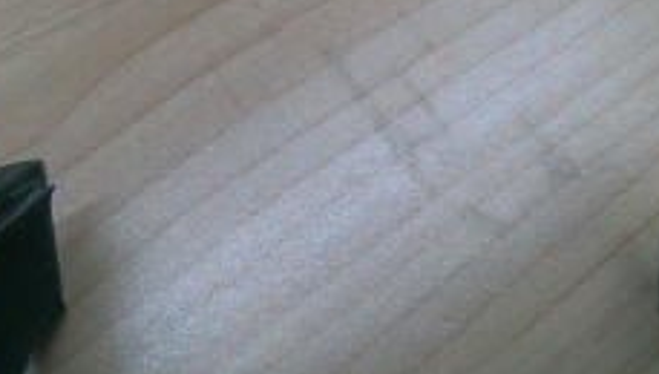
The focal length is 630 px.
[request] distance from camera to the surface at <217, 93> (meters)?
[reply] 0.110 meters or so.
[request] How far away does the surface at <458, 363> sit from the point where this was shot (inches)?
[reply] Roughly 3.8 inches.
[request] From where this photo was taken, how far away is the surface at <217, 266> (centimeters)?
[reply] Roughly 10.0 centimeters.
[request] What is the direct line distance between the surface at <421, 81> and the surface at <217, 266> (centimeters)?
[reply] My estimate is 4.8 centimeters.
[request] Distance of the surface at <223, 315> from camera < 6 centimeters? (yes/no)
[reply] no
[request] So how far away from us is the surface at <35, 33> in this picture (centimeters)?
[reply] I'd say 11.2 centimeters.
